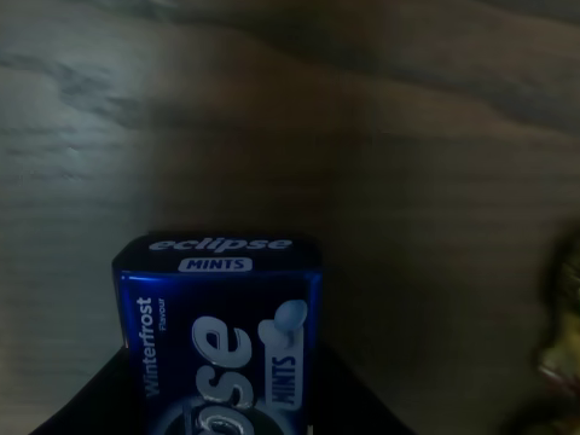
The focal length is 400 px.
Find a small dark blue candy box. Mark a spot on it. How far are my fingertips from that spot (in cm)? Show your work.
Where the fingertips would meet: pixel (244, 343), depth ≈ 9.9 cm
Small dark blue candy box: pixel (219, 290), depth ≈ 6.9 cm
Forward = object depth − fingertip depth = 6.9 − 9.9 = -3.0 cm
Right of the fingertips ≈ -0.4 cm
Down from the fingertips ≈ -1.8 cm
Straight-line distance = √(forward² + right² + down²) = √((-3.0)² + (-0.4)² + (-1.8)²) = 3.5 cm
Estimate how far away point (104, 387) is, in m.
0.070
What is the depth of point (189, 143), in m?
0.088
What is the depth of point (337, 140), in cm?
8.9
